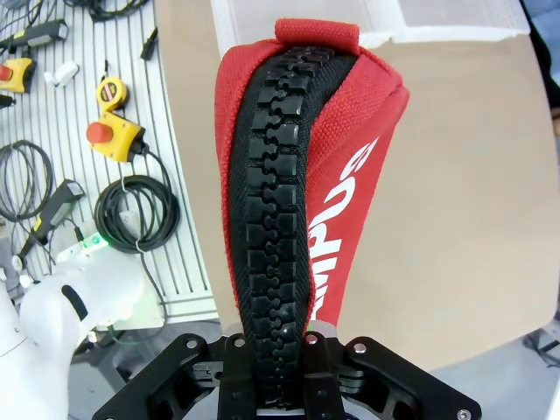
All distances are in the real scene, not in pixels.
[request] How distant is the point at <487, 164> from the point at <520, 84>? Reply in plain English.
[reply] Roughly 15.4cm.
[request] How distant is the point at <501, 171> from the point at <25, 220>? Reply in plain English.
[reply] Roughly 95.4cm.
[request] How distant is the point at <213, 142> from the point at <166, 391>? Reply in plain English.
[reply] Roughly 36.3cm.
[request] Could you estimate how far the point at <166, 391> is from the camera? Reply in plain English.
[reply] The camera is 9.0cm from the point at <166, 391>.
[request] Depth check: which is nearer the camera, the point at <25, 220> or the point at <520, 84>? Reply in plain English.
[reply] The point at <520, 84>.
